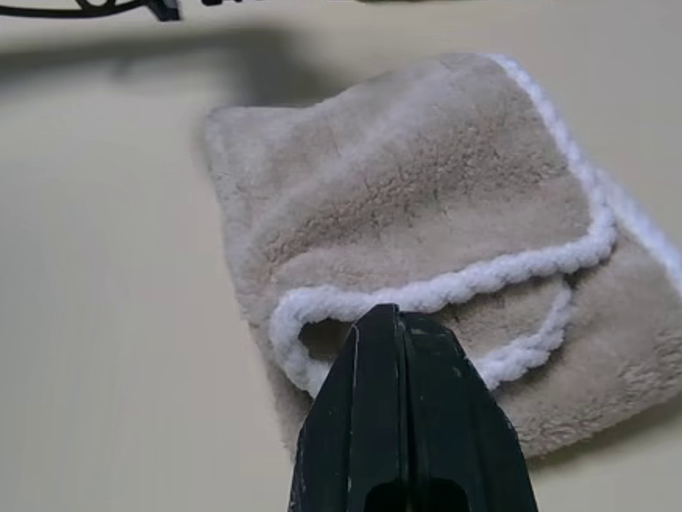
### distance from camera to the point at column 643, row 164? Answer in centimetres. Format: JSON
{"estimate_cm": 30.5}

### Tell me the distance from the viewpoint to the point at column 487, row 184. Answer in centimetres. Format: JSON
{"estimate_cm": 20.7}

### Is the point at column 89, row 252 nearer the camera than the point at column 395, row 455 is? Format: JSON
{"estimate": false}

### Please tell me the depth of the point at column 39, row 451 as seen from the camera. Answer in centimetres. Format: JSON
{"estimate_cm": 17.0}

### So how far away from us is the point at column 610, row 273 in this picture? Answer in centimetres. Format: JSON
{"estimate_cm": 19.6}

